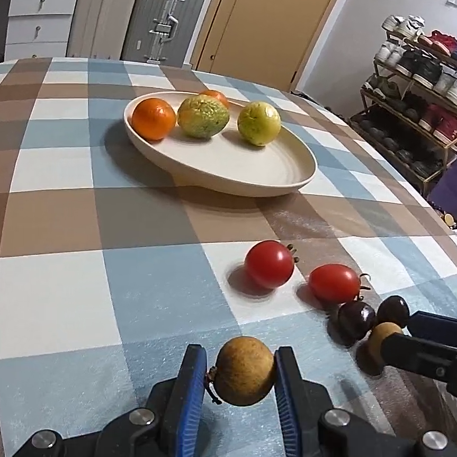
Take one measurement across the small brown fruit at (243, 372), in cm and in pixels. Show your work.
Actual span ≈ 2.6 cm
Edges: (228, 403), (259, 340)
Apparent span = sqrt((259 - 228)^2 + (403 - 340)^2) = 70 px
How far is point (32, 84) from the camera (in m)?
0.313
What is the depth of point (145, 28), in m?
1.280
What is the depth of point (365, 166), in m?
0.462
